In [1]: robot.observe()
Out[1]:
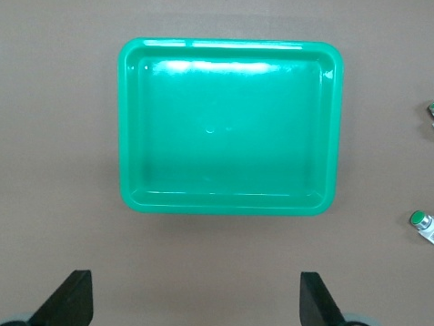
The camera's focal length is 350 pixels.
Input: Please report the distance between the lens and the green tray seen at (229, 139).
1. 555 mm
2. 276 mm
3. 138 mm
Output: 1
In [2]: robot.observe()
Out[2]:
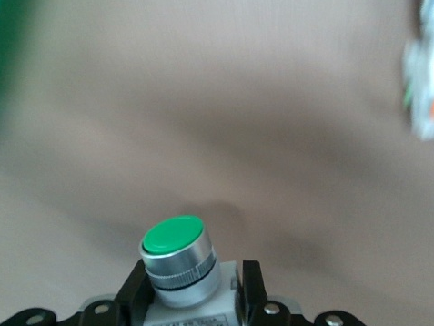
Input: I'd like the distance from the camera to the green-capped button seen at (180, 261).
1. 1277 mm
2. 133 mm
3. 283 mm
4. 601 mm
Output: 2
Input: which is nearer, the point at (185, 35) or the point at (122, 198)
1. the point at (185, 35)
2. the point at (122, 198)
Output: 1
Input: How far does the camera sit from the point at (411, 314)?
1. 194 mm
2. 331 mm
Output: 1
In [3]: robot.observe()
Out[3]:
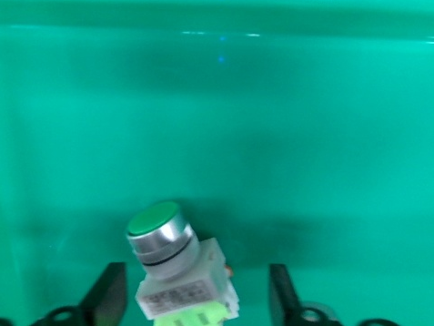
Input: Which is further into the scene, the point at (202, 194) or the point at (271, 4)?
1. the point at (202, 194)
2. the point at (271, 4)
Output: 1
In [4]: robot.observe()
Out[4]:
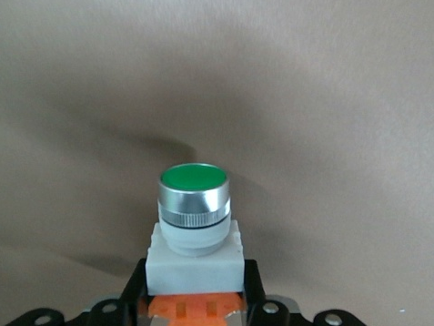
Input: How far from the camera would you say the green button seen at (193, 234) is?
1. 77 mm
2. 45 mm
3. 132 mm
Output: 3
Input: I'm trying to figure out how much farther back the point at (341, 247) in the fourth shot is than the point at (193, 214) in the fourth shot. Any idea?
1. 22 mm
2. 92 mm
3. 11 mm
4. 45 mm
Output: 4
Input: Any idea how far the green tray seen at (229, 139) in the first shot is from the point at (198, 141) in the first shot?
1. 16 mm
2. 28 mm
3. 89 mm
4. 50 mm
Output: 4
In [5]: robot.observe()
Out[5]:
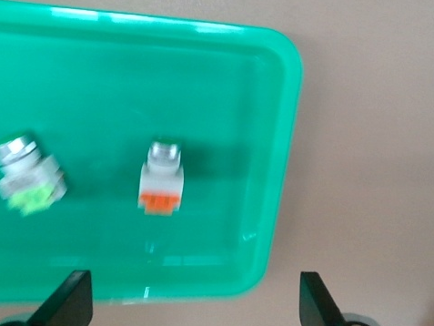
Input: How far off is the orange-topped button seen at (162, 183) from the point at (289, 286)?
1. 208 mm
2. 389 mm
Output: 1
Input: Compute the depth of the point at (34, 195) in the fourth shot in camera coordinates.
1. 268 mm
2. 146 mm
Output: 2
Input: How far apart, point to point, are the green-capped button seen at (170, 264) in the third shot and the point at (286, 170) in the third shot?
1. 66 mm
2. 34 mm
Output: 1
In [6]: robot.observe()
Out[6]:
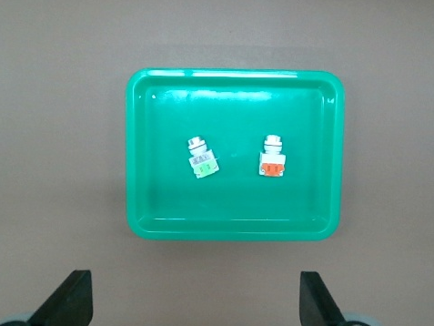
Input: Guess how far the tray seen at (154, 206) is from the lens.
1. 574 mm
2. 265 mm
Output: 1
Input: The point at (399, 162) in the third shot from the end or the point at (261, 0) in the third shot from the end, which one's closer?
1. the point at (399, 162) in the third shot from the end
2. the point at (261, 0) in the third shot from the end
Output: 2
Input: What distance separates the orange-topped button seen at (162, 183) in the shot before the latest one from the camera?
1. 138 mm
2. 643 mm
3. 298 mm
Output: 3
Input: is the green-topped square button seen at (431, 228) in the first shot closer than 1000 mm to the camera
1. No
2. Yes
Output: 2
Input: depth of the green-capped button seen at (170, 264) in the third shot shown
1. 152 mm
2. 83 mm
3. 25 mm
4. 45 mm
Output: 1
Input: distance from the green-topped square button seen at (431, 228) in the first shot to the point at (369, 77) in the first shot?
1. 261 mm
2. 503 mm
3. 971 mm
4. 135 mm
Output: 1
